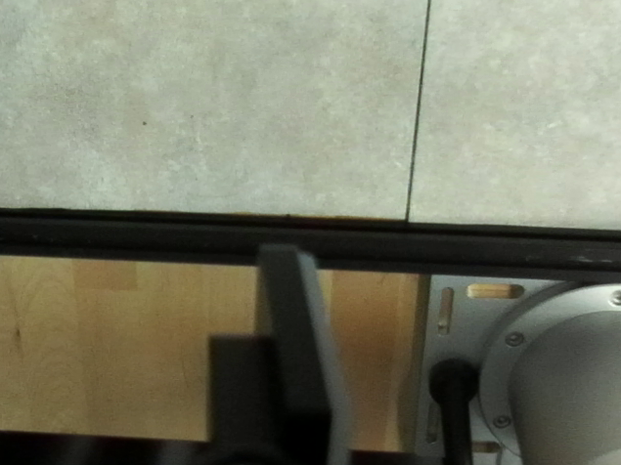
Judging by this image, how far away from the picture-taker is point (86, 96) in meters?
0.51

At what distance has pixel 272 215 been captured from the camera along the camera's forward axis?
54.2 cm

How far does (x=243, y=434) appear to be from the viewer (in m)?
0.12

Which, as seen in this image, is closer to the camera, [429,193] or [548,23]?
[548,23]

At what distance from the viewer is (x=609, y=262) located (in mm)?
547

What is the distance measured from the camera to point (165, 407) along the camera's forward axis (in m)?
0.61

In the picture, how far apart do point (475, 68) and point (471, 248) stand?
0.09 metres

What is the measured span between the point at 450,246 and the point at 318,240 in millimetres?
65

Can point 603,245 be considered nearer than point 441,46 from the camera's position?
No

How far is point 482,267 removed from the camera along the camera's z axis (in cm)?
54.6

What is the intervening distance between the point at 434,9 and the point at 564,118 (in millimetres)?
82

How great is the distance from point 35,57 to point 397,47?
0.562ft

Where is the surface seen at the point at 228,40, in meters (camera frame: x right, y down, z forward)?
(-0.039, -0.090, 0.500)

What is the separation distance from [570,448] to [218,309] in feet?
0.65

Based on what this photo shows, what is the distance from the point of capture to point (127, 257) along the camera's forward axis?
21.42 inches

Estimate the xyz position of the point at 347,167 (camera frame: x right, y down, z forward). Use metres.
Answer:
(0.017, -0.032, 0.530)

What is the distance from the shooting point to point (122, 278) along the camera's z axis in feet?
1.86

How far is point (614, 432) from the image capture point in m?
0.46

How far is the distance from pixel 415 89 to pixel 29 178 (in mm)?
197

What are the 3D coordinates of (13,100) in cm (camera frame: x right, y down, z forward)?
(-14.7, -6.6, 51.3)
